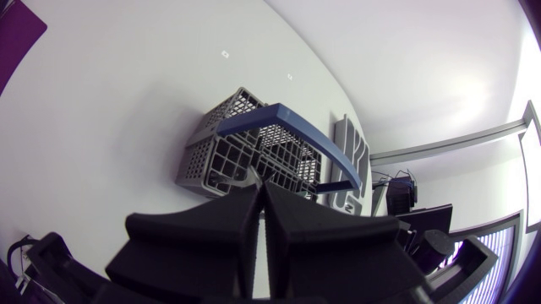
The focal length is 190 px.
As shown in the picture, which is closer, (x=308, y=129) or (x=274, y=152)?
(x=308, y=129)

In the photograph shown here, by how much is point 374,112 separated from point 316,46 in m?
0.548

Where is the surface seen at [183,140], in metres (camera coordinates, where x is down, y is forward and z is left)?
(0.005, 0.310, 0.135)

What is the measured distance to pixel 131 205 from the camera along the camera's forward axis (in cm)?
22.6

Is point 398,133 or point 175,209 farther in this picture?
point 398,133

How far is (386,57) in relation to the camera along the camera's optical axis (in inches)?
25.86

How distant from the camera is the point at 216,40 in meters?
0.400

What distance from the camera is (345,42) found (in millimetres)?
675

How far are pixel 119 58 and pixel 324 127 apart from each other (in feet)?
2.067

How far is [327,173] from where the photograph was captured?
0.611 meters

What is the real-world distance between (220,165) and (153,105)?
0.173 metres

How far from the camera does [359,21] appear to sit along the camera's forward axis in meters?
0.568

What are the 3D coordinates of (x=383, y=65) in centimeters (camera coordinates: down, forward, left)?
(-32.9, 70.0, -54.9)

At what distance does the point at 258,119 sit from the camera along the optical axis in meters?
0.179

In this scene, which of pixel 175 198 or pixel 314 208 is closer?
pixel 314 208

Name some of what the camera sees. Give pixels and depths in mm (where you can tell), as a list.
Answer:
- organizer (351, 156)
- basket (245, 144): 244 mm

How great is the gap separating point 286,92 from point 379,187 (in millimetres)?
1293

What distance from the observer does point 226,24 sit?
1.421 ft
